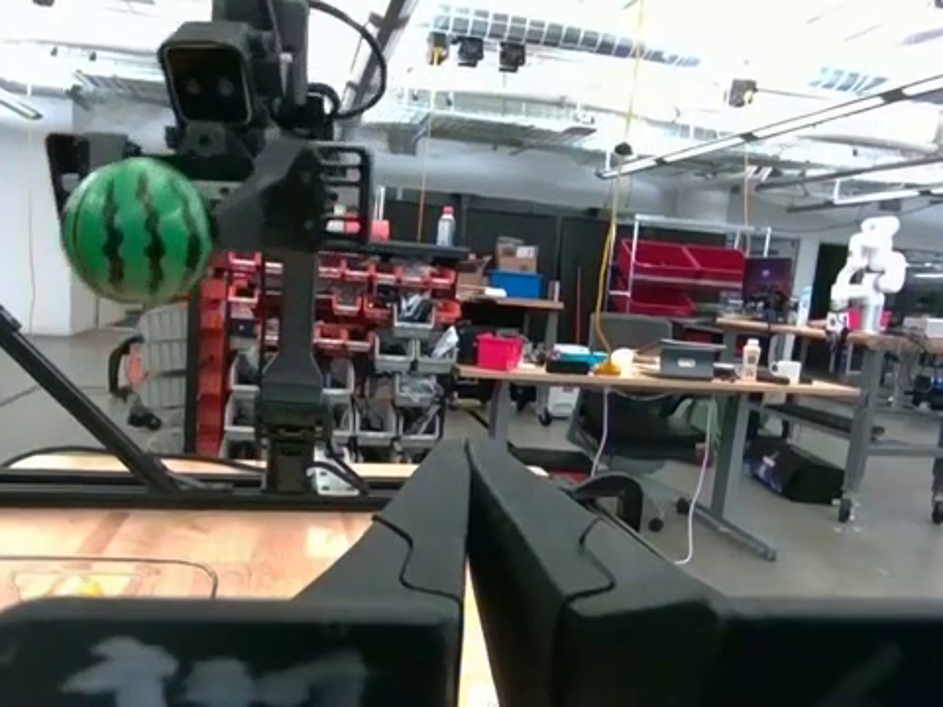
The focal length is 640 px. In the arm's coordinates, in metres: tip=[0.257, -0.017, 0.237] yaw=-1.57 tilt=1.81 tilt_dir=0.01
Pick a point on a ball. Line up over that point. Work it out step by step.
Ball: at (136, 236)
Where the gripper would land: below the image
Gap right in the image: about -0.121 m
Gap up in the image: about 0.157 m
Image right, in the arm's axes = (cos(yaw), sin(yaw)) = (cos(-1.57), sin(-1.57)) = (0.001, -1.000)
Image up, in the arm's axes = (-sin(yaw), cos(yaw)) = (1.000, 0.001)
Move = gap right * image right + gap up * image up = -0.121 * (0.001, -1.000) + 0.157 * (1.000, 0.001) = (0.157, 0.121) m
New position = tip + move = (0.257, -0.017) + (0.157, 0.121) = (0.414, 0.104) m
Length of the move = sqrt(0.157^2 + 0.121^2) = 0.198 m
Lined up before the move (within 0.02 m)? 0.198 >= 0.02, so no
